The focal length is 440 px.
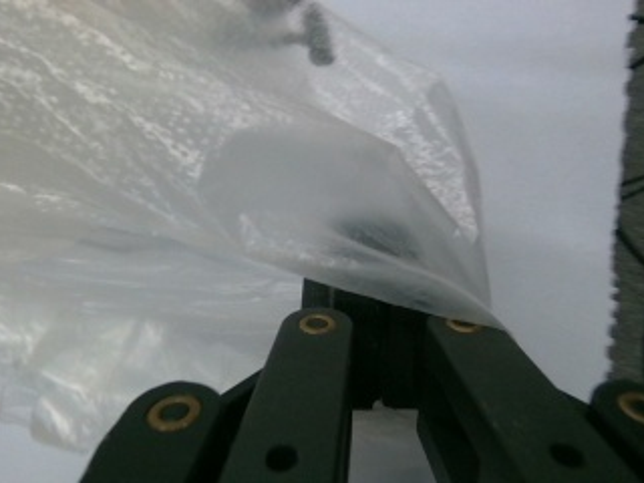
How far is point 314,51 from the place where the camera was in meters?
0.15

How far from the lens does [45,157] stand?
0.533 feet

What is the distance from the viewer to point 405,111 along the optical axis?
135 millimetres

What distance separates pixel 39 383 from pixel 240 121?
0.10 metres

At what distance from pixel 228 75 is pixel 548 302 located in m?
0.13

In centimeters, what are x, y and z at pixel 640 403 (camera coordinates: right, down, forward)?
(4.3, 2.2, 5.7)

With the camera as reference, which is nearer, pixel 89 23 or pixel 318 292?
pixel 318 292

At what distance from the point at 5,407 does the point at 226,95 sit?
122 millimetres

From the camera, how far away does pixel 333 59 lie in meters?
0.15

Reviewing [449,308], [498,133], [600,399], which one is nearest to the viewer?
[600,399]

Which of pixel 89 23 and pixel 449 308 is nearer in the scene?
pixel 449 308

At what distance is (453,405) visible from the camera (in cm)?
6.4

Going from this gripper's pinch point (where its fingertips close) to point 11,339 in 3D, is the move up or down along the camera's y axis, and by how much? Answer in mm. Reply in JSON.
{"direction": "down", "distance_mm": 23}

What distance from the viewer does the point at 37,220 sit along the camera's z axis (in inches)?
6.19

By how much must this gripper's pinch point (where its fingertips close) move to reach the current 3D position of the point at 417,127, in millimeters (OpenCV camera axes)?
(16, -43, 20)

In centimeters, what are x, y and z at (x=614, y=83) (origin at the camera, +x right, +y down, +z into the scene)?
(8.4, -4.5, 12.1)

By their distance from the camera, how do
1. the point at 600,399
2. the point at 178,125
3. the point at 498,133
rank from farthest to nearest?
the point at 178,125
the point at 498,133
the point at 600,399

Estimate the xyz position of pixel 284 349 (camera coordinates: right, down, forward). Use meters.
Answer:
(-0.006, 0.017, 0.068)

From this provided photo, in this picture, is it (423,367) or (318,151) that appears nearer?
(423,367)

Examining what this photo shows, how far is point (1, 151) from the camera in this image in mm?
167

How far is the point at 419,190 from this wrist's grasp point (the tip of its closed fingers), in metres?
0.03

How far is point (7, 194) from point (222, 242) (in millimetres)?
88

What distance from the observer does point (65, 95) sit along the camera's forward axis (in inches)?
6.56

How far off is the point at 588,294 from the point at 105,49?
18.5 cm

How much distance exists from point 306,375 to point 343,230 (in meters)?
0.05

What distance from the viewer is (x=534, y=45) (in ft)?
0.43

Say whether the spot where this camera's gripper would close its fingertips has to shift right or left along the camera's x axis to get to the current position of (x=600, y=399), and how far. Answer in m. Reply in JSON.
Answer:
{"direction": "right", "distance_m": 0.025}
